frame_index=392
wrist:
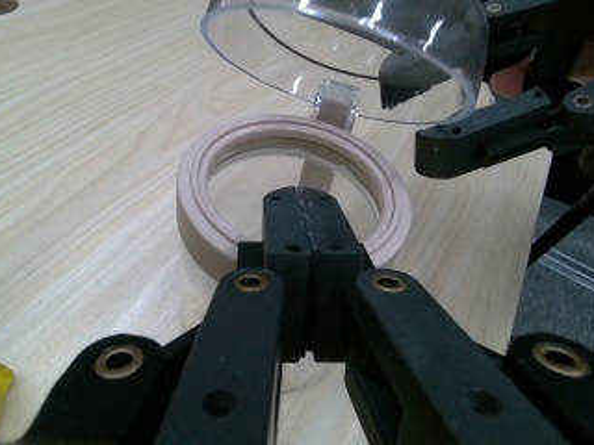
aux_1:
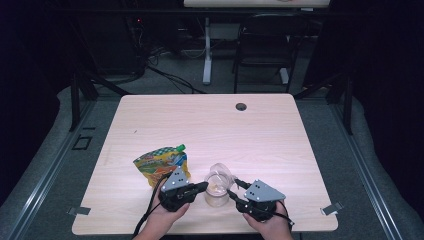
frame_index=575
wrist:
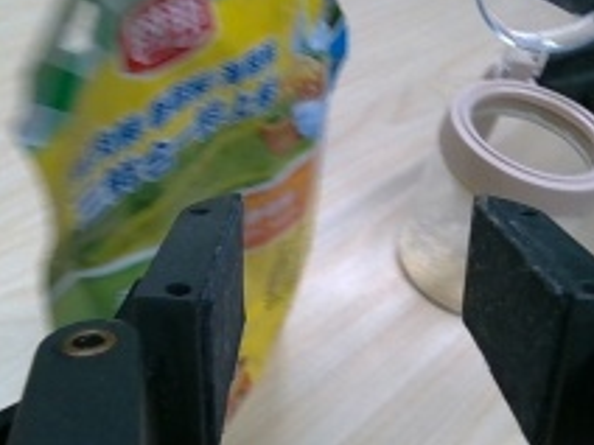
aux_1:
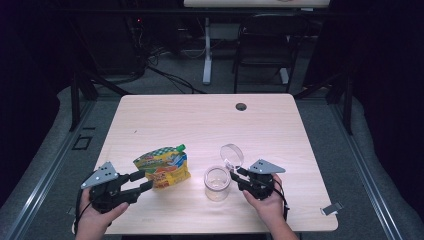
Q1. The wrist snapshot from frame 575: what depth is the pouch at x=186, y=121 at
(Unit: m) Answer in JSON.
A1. {"value_m": 0.143}

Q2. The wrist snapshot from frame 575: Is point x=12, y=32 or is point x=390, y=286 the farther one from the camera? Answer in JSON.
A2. {"value": "point x=12, y=32"}

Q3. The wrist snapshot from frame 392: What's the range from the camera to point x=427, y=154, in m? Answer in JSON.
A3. {"value_m": 0.136}

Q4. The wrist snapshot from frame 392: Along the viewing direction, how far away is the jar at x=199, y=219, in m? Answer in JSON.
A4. {"value_m": 0.113}

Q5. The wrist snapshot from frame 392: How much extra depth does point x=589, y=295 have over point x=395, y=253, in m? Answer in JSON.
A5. {"value_m": 1.029}

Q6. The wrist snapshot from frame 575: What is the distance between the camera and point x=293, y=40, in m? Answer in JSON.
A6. {"value_m": 0.152}

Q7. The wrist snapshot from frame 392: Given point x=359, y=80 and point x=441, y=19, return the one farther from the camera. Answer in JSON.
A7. {"value": "point x=359, y=80"}

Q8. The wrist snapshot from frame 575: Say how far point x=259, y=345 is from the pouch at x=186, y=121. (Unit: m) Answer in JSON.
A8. {"value_m": 0.113}

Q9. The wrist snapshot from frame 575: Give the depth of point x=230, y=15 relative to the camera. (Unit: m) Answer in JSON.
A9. {"value_m": 0.139}

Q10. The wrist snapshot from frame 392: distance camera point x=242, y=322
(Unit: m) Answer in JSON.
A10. {"value_m": 0.064}

